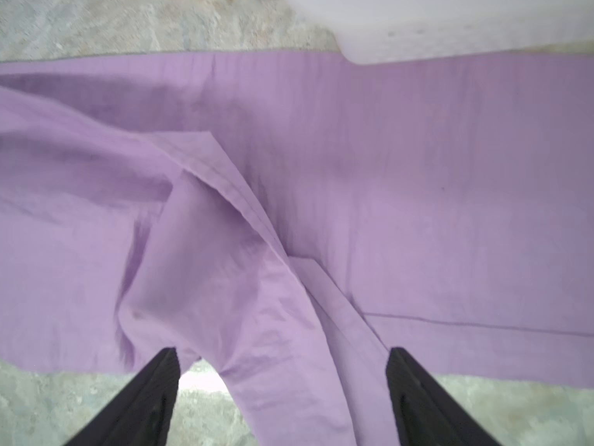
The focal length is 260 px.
<question>How far must I push the gripper forward so the fingertips line up with the fabric located at x=149, y=194? (Unit: centimeters)</question>
<answer>12 cm</answer>
<question>For alignment with the white perforated basket located at x=390, y=20, how should the TCP move sideways and vertically in the tool frame? (Unit: centimeters)</question>
<answer>right by 3 cm and up by 10 cm</answer>
<question>Does the fabric located at x=149, y=194 lie left or right of the jaws?</question>
<answer>left</answer>
<question>Report the depth value at the white perforated basket located at x=390, y=20. (Unit: centimeters)</question>
<answer>8 cm</answer>
